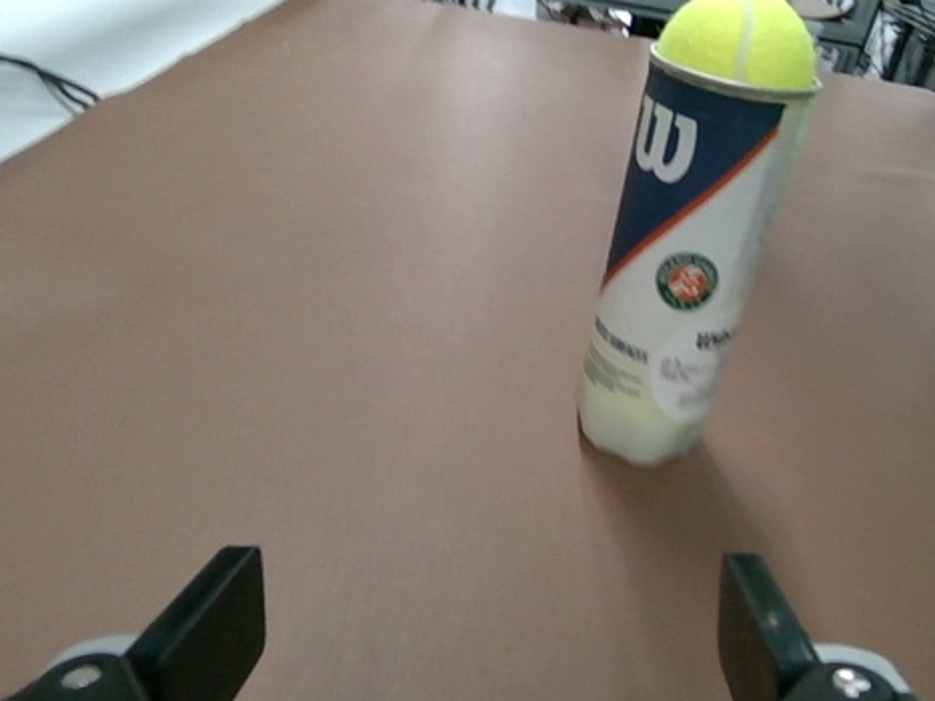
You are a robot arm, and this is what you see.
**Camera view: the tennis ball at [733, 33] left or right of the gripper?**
Should be right.

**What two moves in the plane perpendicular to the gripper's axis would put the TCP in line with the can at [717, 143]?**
Go 8.4cm to the right and 11.5cm up.

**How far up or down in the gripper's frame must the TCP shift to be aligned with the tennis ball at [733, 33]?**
Move the gripper 15.8cm up.

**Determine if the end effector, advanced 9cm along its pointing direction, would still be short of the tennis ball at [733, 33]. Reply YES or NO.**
YES

